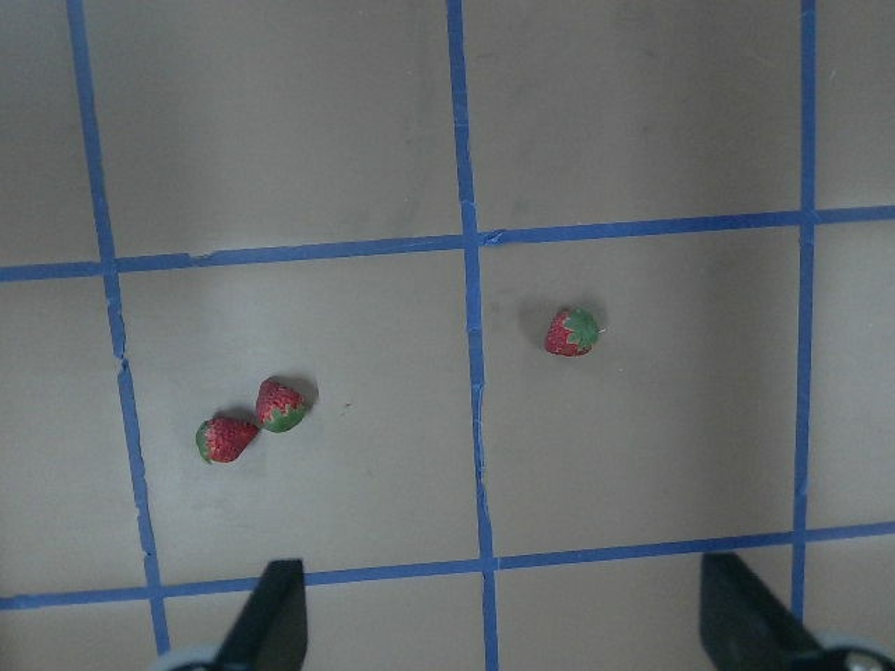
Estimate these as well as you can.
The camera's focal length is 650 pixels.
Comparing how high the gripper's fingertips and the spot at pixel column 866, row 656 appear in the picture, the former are higher.
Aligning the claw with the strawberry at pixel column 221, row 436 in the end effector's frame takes 6.5in to the left and 1.4in down.
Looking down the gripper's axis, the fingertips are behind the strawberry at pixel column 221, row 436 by 10.4in.
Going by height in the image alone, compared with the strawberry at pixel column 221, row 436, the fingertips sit lower.
